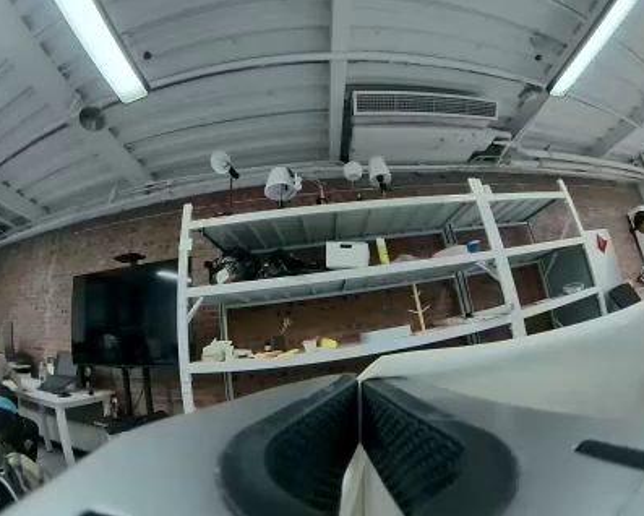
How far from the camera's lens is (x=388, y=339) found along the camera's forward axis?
125.1 centimetres

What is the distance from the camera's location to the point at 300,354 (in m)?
1.210

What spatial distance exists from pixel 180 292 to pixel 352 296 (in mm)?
1216

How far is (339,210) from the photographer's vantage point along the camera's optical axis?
1437 mm

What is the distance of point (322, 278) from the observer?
1.323 m

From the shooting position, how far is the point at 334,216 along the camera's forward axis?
1.576 metres

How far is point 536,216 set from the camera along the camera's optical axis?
6.768ft

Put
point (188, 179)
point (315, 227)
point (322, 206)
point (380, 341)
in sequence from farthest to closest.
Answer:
1. point (188, 179)
2. point (315, 227)
3. point (322, 206)
4. point (380, 341)

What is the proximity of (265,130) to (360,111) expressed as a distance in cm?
91.4

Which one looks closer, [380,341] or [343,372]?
[380,341]

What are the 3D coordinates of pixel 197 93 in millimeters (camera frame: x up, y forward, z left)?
(1223, 1574, 971)

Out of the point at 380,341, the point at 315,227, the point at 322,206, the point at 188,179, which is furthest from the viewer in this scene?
the point at 188,179

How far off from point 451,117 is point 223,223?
1.925 metres

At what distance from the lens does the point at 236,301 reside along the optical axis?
5.735ft

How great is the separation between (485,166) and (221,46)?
2546 mm

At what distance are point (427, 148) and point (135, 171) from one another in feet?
9.144

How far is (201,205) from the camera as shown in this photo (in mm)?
2206

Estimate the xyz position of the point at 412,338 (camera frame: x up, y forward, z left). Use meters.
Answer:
(-0.434, 1.211, -0.478)

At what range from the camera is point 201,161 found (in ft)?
7.550

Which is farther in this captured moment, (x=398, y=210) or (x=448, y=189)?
(x=448, y=189)

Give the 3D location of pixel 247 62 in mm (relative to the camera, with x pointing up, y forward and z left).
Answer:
(1204, 1276, 497)

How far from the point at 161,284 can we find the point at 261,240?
0.771 m
